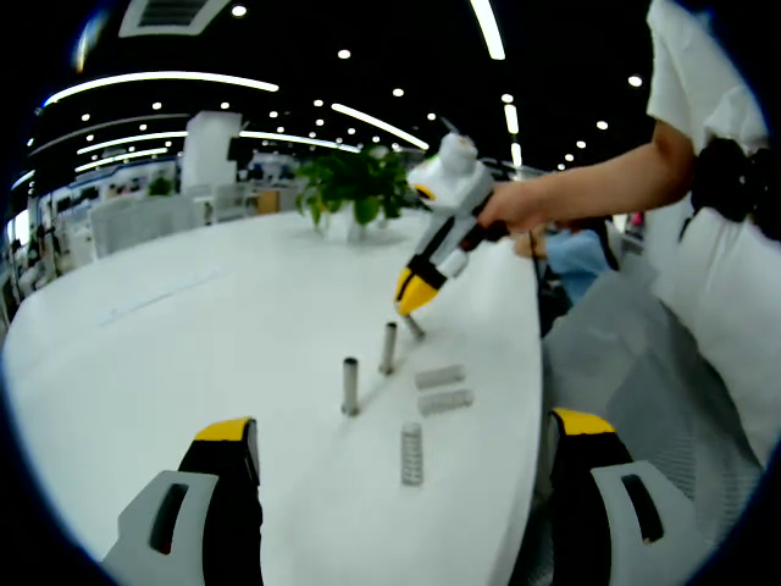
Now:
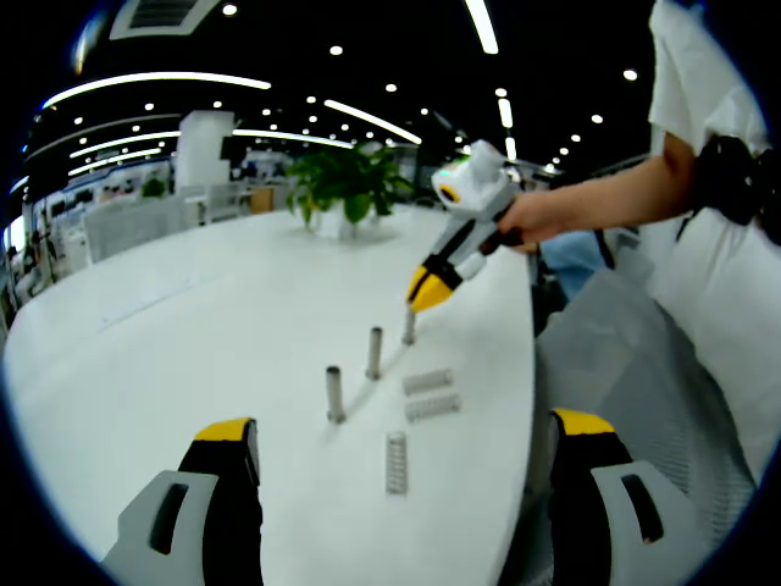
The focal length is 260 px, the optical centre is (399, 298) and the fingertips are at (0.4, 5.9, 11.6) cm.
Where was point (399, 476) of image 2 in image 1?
[414, 468]
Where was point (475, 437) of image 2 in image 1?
[487, 431]
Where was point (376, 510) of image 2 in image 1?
[390, 503]
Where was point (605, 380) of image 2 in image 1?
[611, 379]
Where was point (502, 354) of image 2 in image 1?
[510, 351]
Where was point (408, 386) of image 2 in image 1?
[420, 381]
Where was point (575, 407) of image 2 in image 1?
[576, 407]
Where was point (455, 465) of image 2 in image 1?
[469, 458]
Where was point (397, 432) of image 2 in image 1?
[412, 424]
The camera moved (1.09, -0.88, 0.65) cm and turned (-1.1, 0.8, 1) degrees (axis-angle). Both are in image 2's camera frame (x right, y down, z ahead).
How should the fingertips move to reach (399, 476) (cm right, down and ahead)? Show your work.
Same point in image 1: (414, 468)
Lens distortion: too large to triangulate
Depth by eye ≈ 16.3 cm
Right of the camera ≈ 0.0 cm
Down from the camera ≈ 13.4 cm
From the fingertips = (right, down, depth) - fingertips = (0.0, 13.4, 16.3) - (0.4, 5.9, 11.6) = (-0.4, 7.5, 4.7) cm
Would the fingertips close on that exact spot? no
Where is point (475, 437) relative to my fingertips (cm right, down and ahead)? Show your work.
Same point in image 1: (487, 431)
Lens distortion: too large to triangulate
Depth by eye ≈ 20.2 cm
Right of the camera ≈ 6.8 cm
Down from the camera ≈ 12.5 cm
From the fingertips = (right, down, depth) - fingertips = (6.8, 12.5, 20.2) - (0.4, 5.9, 11.6) = (6.4, 6.6, 8.6) cm
Would the fingertips close on that exact spot? no
